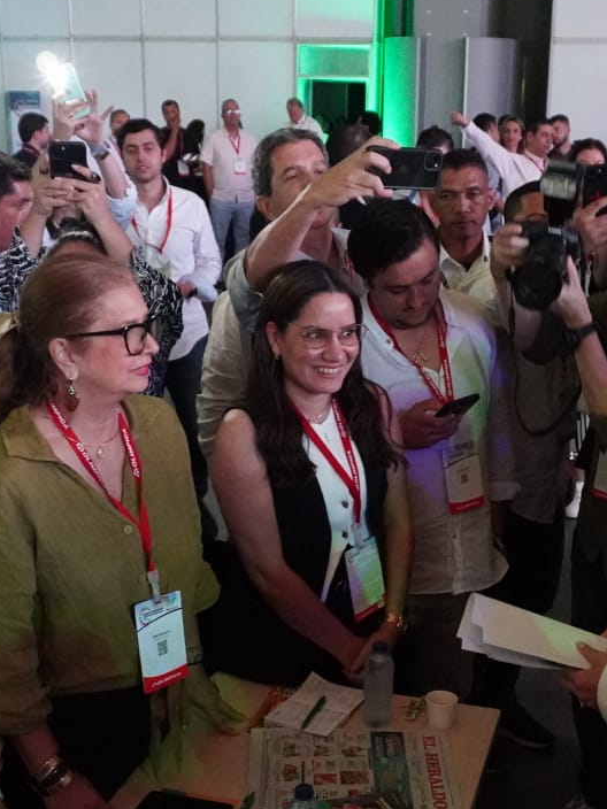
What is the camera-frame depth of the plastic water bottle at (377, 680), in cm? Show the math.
Edge pixels: (378, 641), (376, 729)
Actual size parallel to the image plane ≈ 19.9 cm
Apparent size = sqrt((378 - 376)^2 + (729 - 641)^2) = 88 px
Focal length ≈ 1000 px
Distance from the camera = focal length * actual size / apparent size = 1000 * 19.9 / 88 = 226.1 cm
